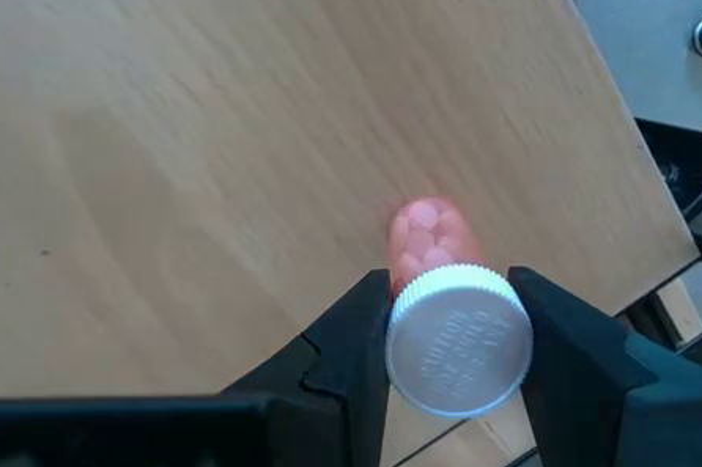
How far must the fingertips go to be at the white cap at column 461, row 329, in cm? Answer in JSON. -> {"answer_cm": 2.4}
